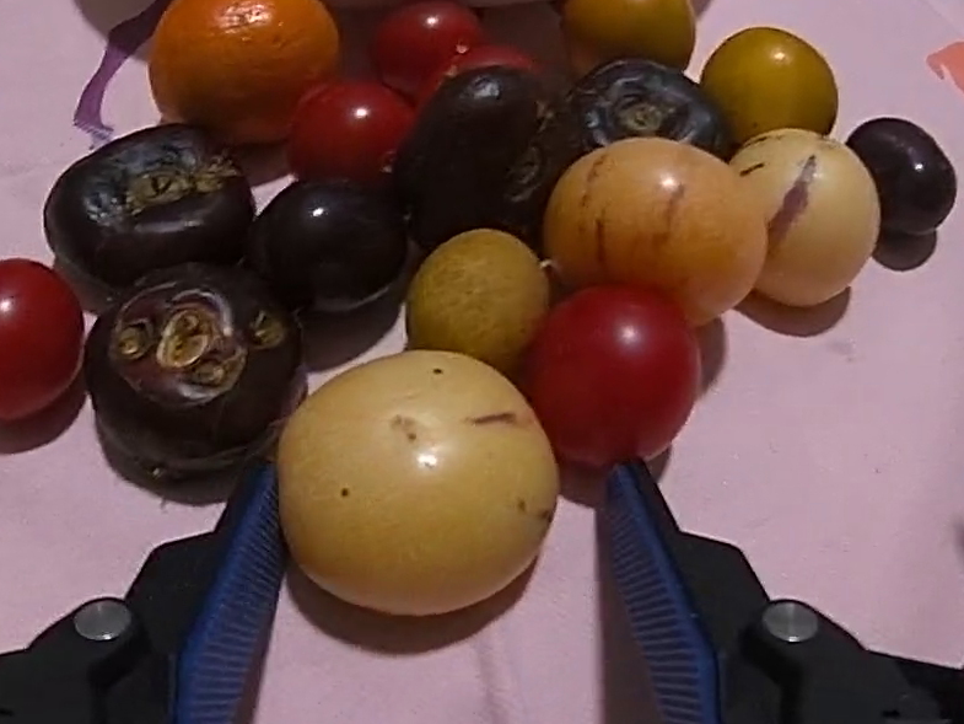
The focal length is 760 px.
which way would the large orange located at (233, 54) have to go, left or right, to be in the middle of the frame horizontally?
Answer: right
if the fingers only open to 2 cm, is the dark purple fruit located at (329, 242) narrow enough for them?
Answer: no
If someone slid the large orange located at (233, 54) over to the dark purple fruit located at (329, 242), would it travel up or down in the frame?
Answer: down
